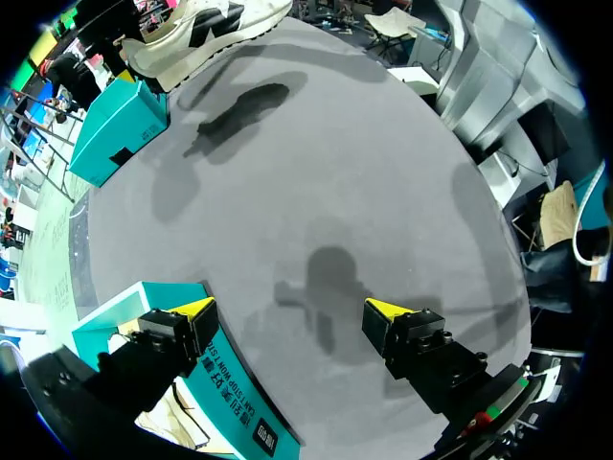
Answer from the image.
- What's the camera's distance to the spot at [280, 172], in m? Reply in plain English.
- Its depth is about 0.33 metres.
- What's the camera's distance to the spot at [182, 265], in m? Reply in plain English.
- Its depth is about 0.30 metres.
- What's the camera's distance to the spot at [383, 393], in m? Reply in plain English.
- Its depth is about 0.23 metres.
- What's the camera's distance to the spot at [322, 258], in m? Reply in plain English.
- Its depth is about 0.30 metres.
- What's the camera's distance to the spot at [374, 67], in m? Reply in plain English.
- Its depth is about 0.40 metres.
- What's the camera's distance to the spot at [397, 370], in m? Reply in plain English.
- Its depth is about 0.07 metres.
